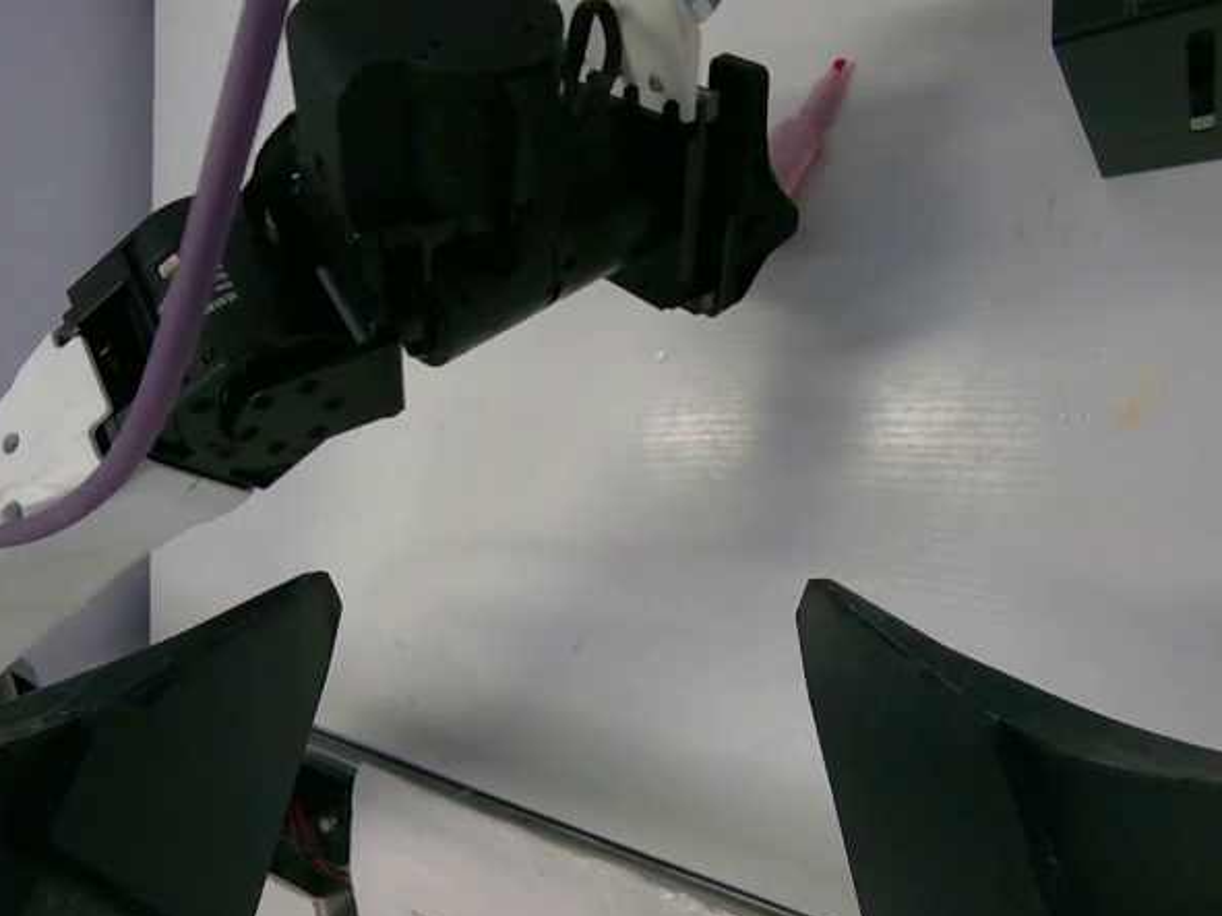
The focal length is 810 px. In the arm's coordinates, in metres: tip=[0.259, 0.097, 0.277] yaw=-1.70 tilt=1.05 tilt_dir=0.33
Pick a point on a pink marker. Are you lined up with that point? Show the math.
Pink marker: pixel (799, 135)
Where the gripper would land, going straight down: (954, 543)
Error right in the image ≈ -0.063 m
Error up in the image ≈ 0.192 m
Image right, in the arm's axes = (cos(yaw), sin(yaw)) = (cos(-1.70), sin(-1.70)) = (-0.129, -0.992)
Image up, in the arm's axes = (-sin(yaw), cos(yaw)) = (0.992, -0.129)
Move = error right × image right + error up × image up = -0.063 × (-0.129, -0.992) + 0.192 × (0.992, -0.129) = (0.199, 0.038) m
Target = tip + move = (0.259, 0.097) + (0.199, 0.038) = (0.458, 0.135) m
Length of the move = √(0.199² + 0.038²) = 0.203 m
Lined up (within 0.02 m)? 0.203 ≥ 0.02, so no
